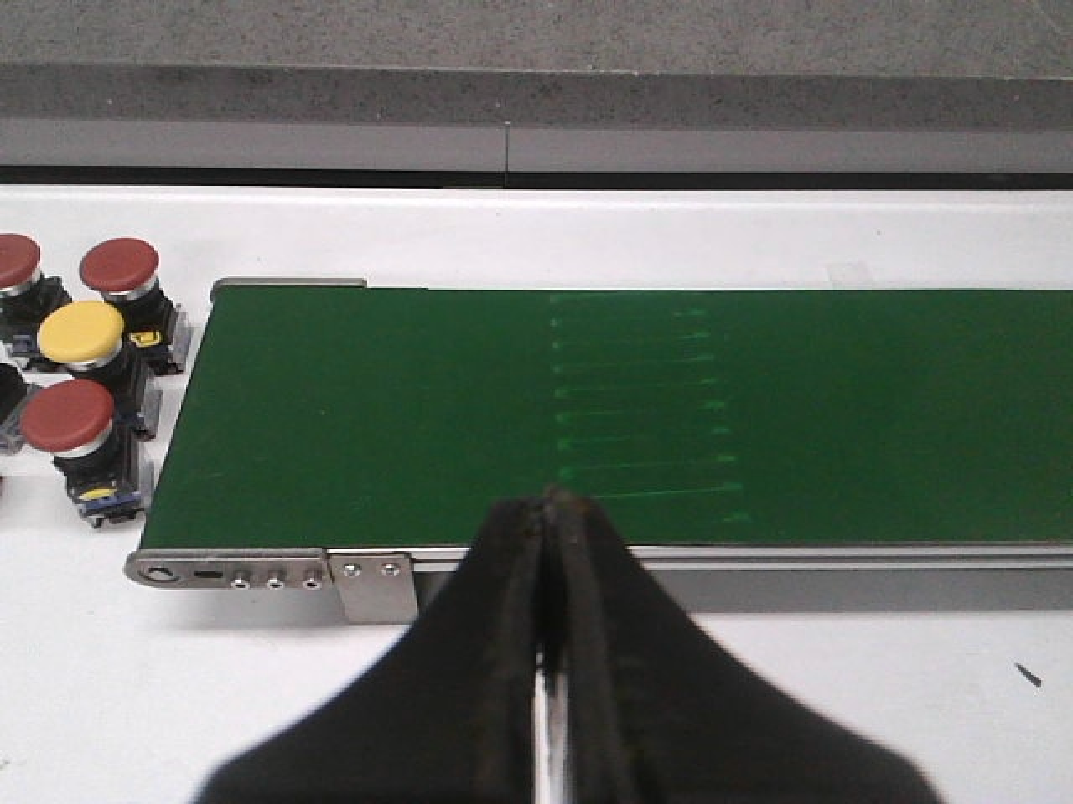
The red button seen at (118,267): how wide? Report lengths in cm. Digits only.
3.7
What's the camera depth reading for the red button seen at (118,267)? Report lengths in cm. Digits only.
42.2
